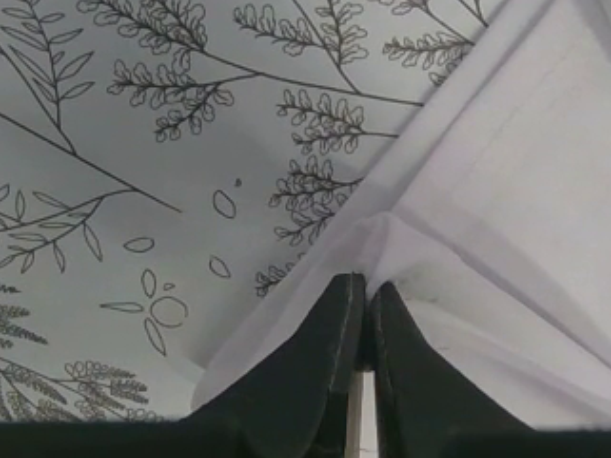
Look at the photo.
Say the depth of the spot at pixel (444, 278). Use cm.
roughly 17.0 centimetres
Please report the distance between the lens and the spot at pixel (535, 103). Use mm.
roughly 158 millimetres
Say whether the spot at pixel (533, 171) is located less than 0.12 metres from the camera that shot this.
nope
